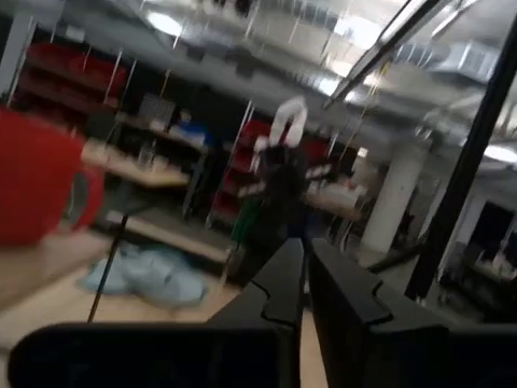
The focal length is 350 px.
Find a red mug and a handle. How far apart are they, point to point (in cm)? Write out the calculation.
Red mug: at (10, 167), depth ≈ 24.0 cm
Handle: at (94, 176), depth ≈ 26.8 cm
Gap across the image ≈ 4.4 cm
Depth gap = 26.8 - 24.0 = 2.8 cm
Total distance = sqrt(gap across the image^2 + depth gap^2) = sqrt(4.4^2 + 2.8^2) = 5.2 cm
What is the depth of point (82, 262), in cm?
29.8
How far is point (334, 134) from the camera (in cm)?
482.7
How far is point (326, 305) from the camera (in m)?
0.085
